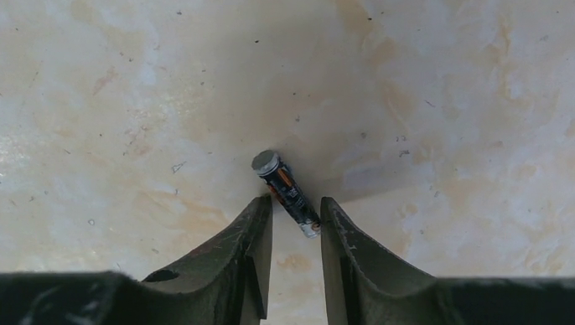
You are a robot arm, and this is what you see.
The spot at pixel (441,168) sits 14.7 centimetres from the camera.
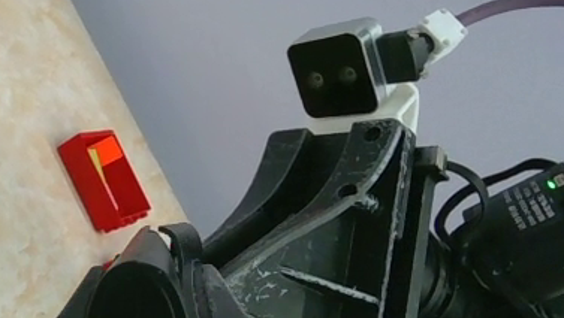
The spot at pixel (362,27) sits 31.8 centimetres from the camera.
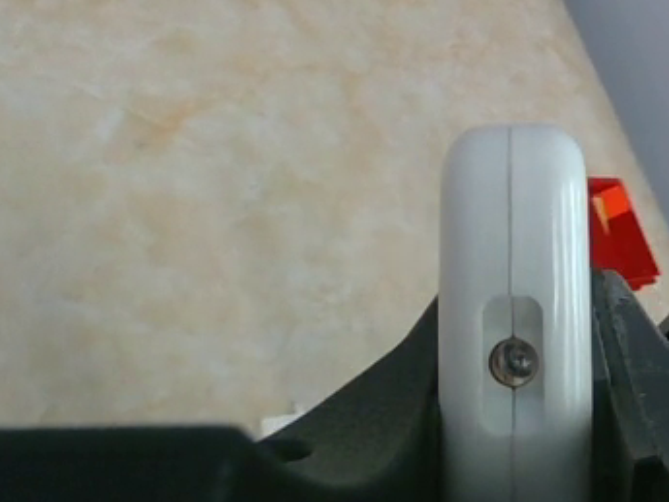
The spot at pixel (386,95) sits 62.4 centimetres from the camera.
